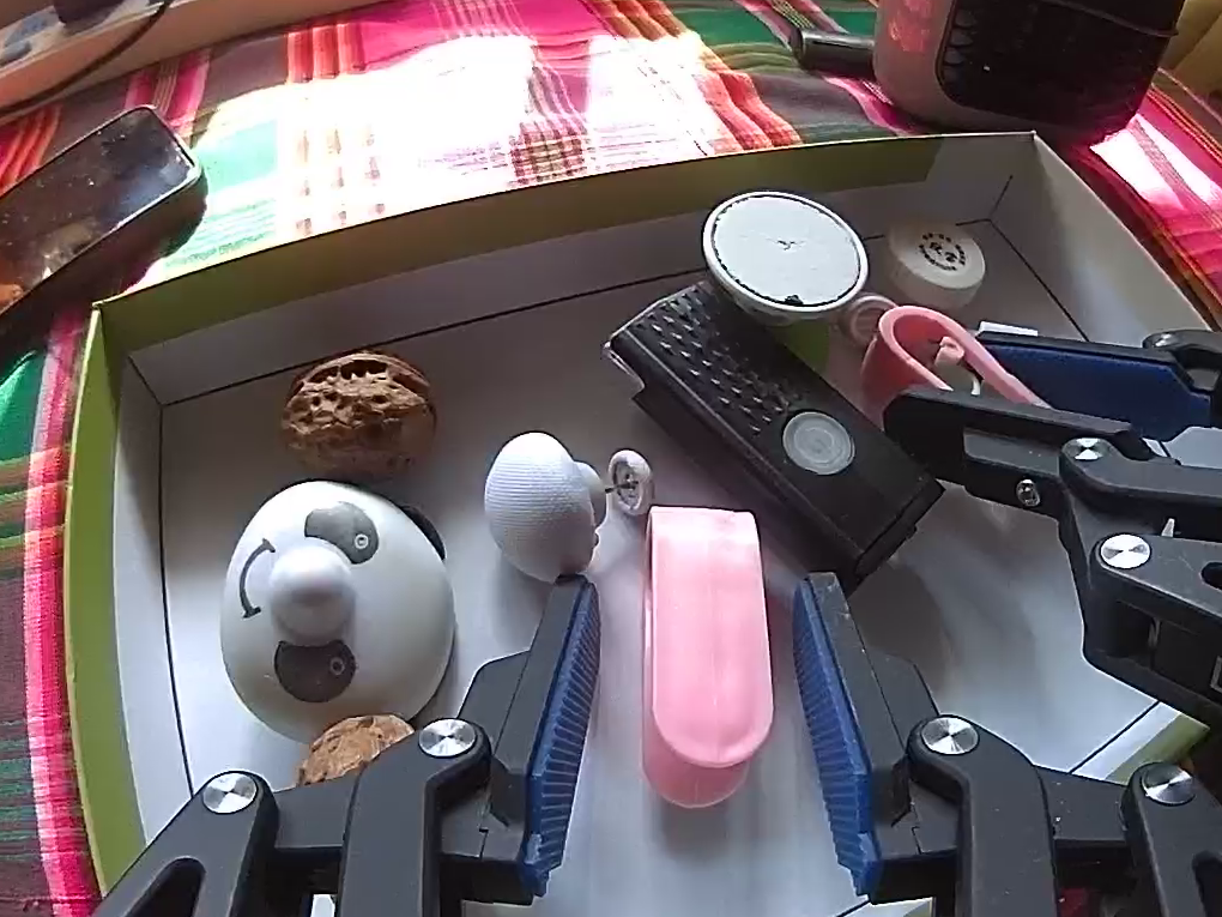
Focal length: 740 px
### i wonder if the pink oblong case at pixel (702, 608) is wider than 0.33 inches
(Y/N)
Y.

### How far apart are the pink clip at pixel (908, 343) and the pink oblong case at pixel (702, 608) in real space, point to point?
About 3.1 inches.

### If you measured from the camera, would the walnut at pixel (356, 412) or the pink clip at pixel (908, 343) be closer?
The walnut.

### how far away is the pink oblong case at pixel (702, 608) from the camera in this shot
About 4.2 inches.

